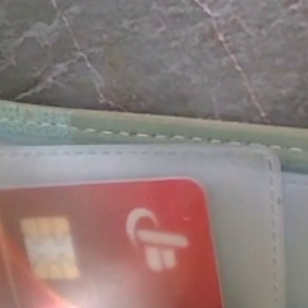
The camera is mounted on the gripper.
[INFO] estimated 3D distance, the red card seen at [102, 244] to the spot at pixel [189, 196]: 17 millimetres
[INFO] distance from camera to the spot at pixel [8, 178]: 95 millimetres
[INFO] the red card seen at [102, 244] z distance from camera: 93 millimetres
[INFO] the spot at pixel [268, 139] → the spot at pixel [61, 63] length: 37 millimetres
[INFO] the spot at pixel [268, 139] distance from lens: 85 millimetres
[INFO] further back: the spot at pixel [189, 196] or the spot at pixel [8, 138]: the spot at pixel [8, 138]
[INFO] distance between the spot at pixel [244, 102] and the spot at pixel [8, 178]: 39 millimetres
